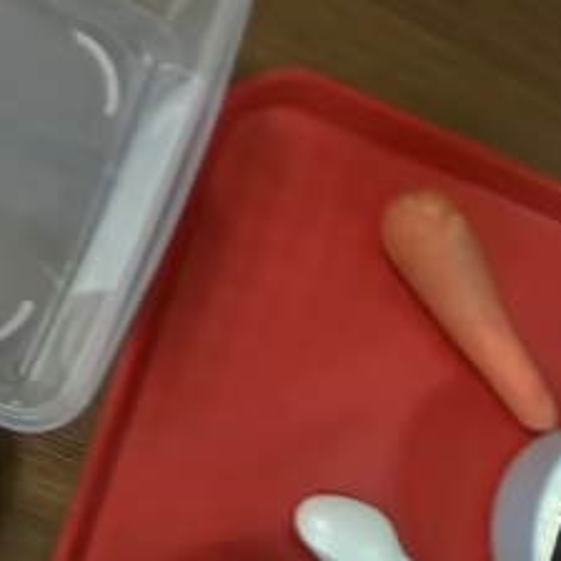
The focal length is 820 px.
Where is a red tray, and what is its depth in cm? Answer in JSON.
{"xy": [294, 394], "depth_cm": 36.9}
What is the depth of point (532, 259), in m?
0.407
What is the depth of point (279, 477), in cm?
36.3
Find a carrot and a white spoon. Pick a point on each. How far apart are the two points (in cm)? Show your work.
Carrot: at (427, 236), depth ≈ 35.7 cm
White spoon: at (349, 534), depth ≈ 35.6 cm
Difference across the image ≈ 13.5 cm
Depth difference = 35.7 − 35.6 = 0.1 cm
Straight-line distance = √(difference across the image² + depth difference²) = √(13.5² + 0.1²) = 13.5 cm
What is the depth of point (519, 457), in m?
0.389
